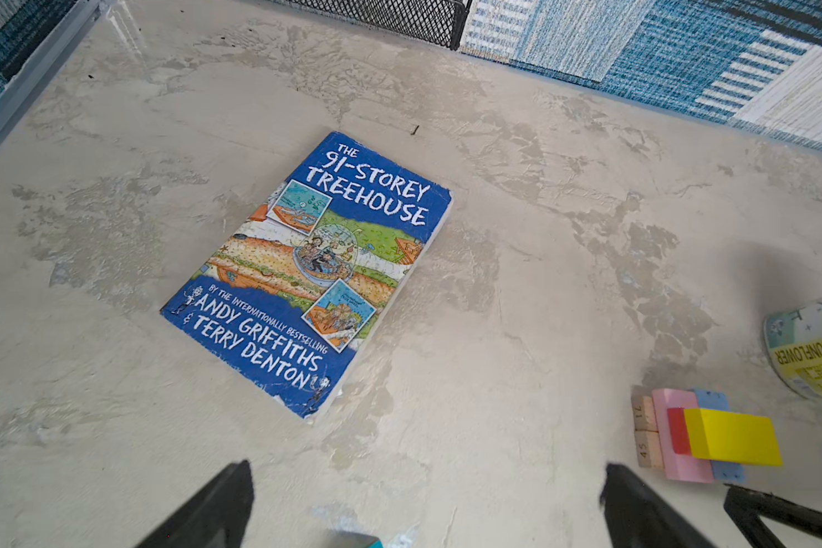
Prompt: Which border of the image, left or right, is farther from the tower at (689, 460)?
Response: Left.

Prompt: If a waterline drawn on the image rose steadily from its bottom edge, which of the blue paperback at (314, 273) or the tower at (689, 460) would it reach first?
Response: The tower.

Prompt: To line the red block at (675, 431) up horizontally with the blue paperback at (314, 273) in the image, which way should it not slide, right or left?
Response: Right.

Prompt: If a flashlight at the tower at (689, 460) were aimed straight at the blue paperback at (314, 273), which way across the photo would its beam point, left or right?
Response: Left.

